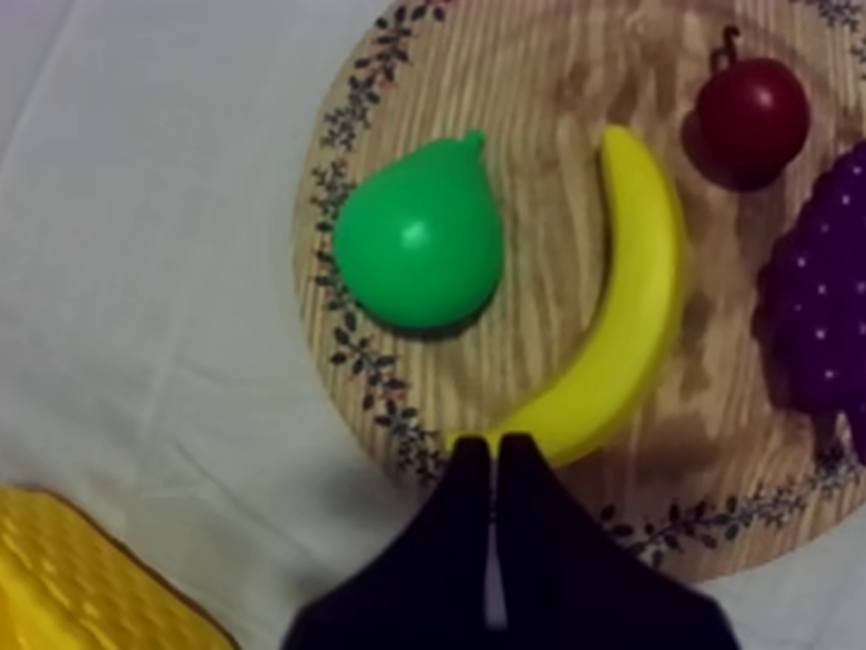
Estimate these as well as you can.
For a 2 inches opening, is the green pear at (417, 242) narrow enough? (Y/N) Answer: N
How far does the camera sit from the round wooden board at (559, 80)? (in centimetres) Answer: The depth is 30.3 centimetres.
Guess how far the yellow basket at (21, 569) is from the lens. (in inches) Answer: It's about 9.0 inches away.
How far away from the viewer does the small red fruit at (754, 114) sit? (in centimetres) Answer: The depth is 24.3 centimetres.
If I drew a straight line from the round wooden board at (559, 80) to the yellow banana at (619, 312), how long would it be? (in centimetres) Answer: They're about 12.1 centimetres apart.
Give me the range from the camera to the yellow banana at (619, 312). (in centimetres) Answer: 26.0 centimetres, roughly.
